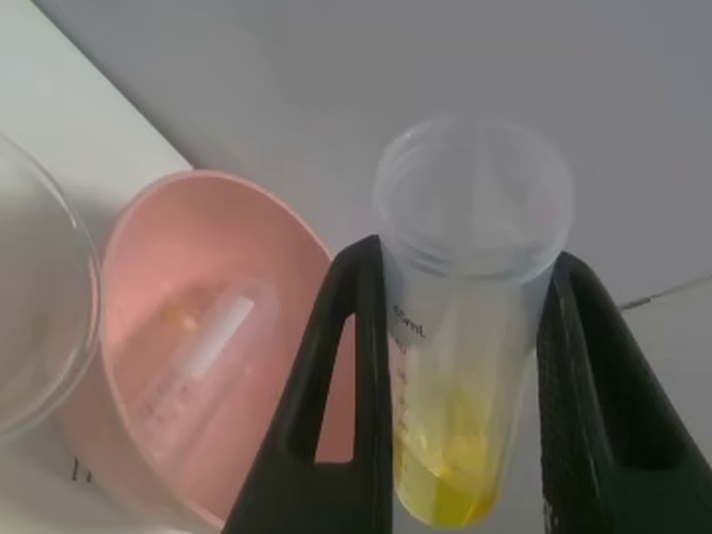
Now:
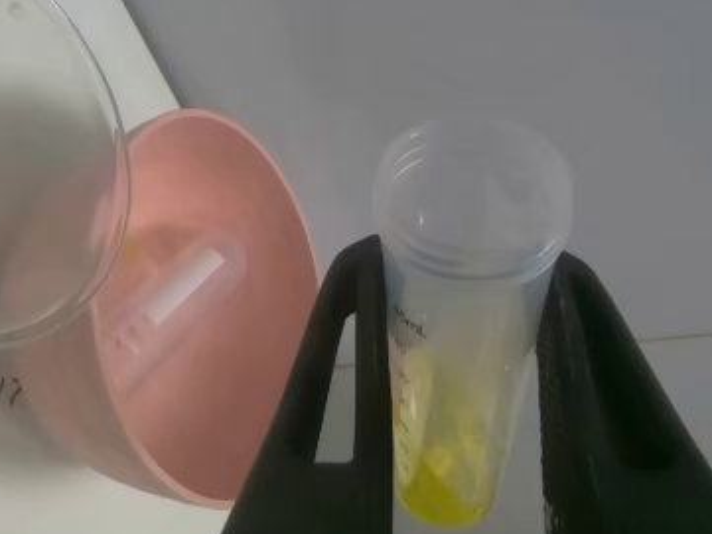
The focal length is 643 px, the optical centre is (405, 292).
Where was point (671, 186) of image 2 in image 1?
[693, 112]
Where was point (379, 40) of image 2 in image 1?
[353, 54]
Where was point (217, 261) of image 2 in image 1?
[247, 306]
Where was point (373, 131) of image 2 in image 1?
[375, 141]
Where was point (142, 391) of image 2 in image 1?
[202, 443]
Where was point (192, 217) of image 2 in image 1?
[216, 271]
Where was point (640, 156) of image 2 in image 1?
[649, 92]
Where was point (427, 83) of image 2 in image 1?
[411, 82]
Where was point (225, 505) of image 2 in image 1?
out of view
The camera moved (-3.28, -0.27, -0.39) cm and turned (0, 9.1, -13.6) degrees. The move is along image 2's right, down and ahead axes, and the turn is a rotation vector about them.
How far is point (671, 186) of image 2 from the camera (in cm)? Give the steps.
In image 1: (693, 112)
Lens distortion: small
Corrected for the turn = (693, 112) rotated by (0, -9.1, 13.6) degrees = (610, 180)
Disparity in x = 610 − 671 = -61 px
Pixels from centre = 610 − 405 = 205 px
Depth = (focal length × move right − pixels from centre × move ahead) ÷ disparity = (643 × (-3.28) − 205 × (-0.39)) ÷ (-61) = (-2109.04 − (-79.95)) ÷ (-61) = -2029.09 ÷ (-61) = 33.3 cm
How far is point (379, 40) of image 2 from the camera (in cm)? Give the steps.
In image 1: (353, 54)
Lens distortion: small
Corrected for the turn = (353, 54) rotated by (0, -9.1, 13.6) degrees = (308, 32)
Disparity in x = 308 − 379 = -71 px
Pixels from centre = 308 − 405 = -97 px
Depth = (focal length × move right − pixels from centre × move ahead) ÷ disparity = (643 × (-3.28) − (-97) × (-0.39)) ÷ (-71) = (-2109.04 − 37.83) ÷ (-71) = -2146.87 ÷ (-71) = 30.2 cm
